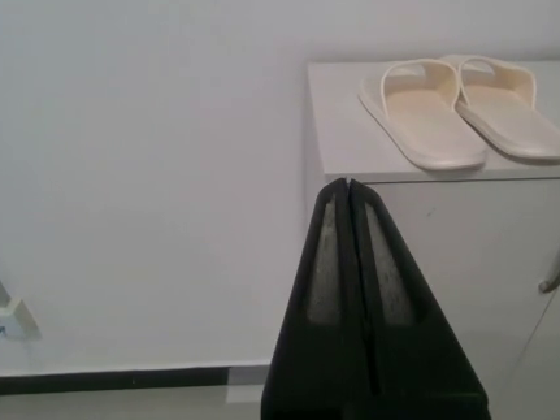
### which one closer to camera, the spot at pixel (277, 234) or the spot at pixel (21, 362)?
the spot at pixel (277, 234)

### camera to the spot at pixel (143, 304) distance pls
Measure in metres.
0.712 metres

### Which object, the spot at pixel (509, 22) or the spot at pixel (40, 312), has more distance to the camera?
the spot at pixel (40, 312)

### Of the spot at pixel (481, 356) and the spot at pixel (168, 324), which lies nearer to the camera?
the spot at pixel (481, 356)

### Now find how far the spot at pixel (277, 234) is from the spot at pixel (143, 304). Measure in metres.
0.264 metres

